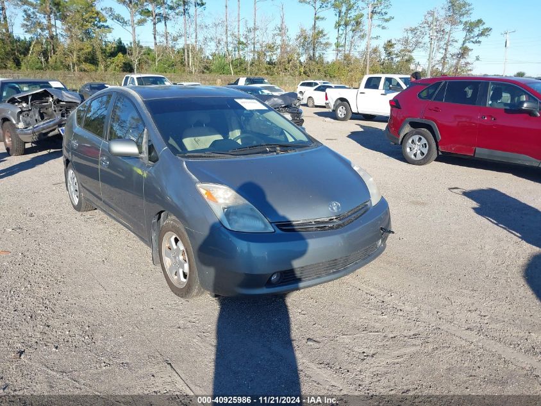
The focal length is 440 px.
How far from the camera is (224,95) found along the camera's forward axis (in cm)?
482

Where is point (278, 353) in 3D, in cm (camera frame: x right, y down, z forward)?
(5, 103, 299)

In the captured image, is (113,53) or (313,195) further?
(113,53)

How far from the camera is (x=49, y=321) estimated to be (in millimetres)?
3386

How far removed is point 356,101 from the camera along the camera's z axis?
59.9 ft

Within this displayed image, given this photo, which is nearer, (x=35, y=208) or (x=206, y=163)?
(x=206, y=163)

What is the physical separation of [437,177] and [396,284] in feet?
16.1

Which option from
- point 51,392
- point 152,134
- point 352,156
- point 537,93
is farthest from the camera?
point 352,156

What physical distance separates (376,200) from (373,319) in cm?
107

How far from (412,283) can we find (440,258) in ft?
2.52

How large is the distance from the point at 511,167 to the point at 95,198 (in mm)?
8098

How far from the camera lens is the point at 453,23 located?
56107mm

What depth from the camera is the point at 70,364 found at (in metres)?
2.87

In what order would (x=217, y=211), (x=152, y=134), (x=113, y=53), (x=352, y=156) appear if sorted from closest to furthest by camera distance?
(x=217, y=211)
(x=152, y=134)
(x=352, y=156)
(x=113, y=53)

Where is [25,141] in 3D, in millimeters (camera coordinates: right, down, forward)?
(-5621, -1411, 10036)

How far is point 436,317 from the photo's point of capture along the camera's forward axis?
11.3 feet

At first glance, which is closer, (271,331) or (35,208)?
(271,331)

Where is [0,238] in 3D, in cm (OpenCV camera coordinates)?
(-313, 41, 508)

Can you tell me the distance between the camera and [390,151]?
37.1 ft

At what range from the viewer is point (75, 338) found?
10.4ft

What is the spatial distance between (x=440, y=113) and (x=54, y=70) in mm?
43006

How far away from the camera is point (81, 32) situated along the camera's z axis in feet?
150

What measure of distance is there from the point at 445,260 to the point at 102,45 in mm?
48653
